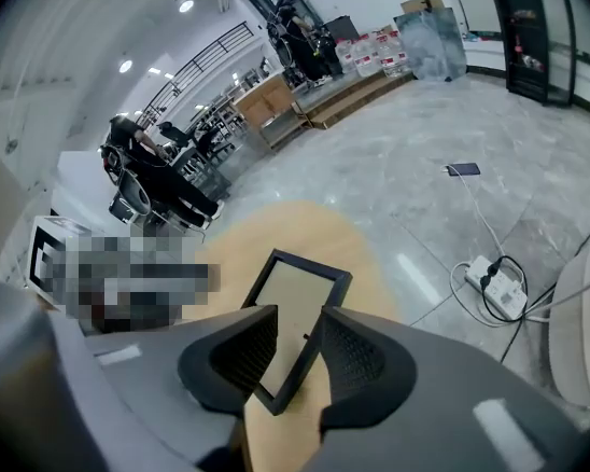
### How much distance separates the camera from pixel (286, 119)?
193.1 centimetres

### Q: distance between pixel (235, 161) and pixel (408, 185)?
223.4 centimetres

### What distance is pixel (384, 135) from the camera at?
97.6 centimetres

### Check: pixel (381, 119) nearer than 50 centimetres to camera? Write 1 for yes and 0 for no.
0

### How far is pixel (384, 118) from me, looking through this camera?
109.6 centimetres

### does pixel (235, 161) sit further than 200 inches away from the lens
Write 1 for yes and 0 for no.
0

